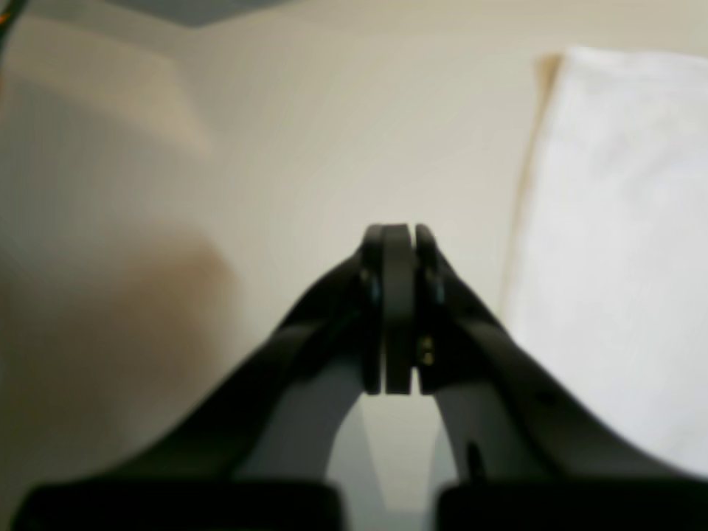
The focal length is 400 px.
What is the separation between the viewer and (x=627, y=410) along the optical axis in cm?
16.8

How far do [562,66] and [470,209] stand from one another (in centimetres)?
10.2

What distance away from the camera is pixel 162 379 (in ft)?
0.824

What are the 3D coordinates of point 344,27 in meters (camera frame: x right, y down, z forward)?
(-0.006, -0.166, 0.282)

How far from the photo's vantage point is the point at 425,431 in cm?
19.5

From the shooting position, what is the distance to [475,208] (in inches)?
8.52

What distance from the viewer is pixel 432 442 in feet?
0.632

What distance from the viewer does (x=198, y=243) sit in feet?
0.880

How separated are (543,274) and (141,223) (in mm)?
256

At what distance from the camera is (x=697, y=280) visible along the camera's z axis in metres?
0.172

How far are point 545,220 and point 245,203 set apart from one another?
0.595 feet

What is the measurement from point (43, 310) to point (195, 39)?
0.722 ft

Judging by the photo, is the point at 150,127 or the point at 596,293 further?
the point at 150,127

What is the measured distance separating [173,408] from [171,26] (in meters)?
0.282

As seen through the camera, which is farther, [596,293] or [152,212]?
[152,212]

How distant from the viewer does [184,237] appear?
27.2cm

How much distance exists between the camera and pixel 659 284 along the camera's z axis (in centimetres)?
17.7

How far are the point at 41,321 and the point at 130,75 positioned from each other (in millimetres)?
188

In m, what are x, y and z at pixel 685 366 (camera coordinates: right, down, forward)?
(0.150, 0.046, 0.165)

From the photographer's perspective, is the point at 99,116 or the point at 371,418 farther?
the point at 99,116

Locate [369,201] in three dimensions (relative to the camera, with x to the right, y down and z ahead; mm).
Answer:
(10, -38, 239)
